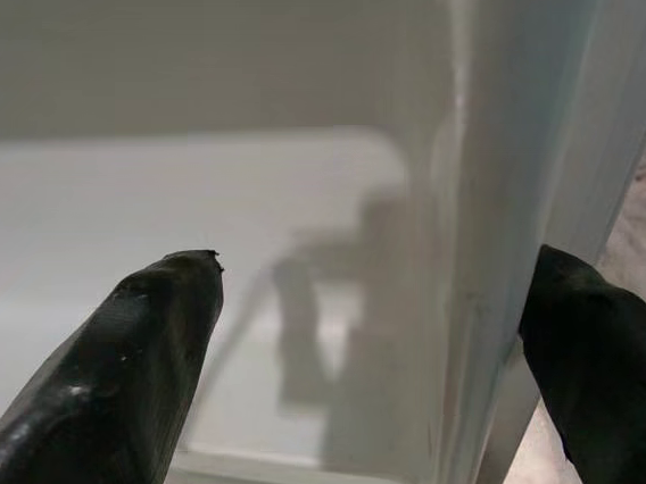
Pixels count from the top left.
Pixel 367,294 and pixel 522,226 differ in depth, and the closer of them is pixel 522,226.
Between pixel 628,166 and pixel 520,216, the nearer to the camera turns out to be pixel 520,216.
Measured from the camera, pixel 574,293 is 7.3cm away.
The distance between the lens and pixel 316,295 is 18.5cm.
From the lens, pixel 342,368 is about 18.2cm away.
The 3D distance between pixel 316,295 and pixel 574,293 comes to 12.0cm.
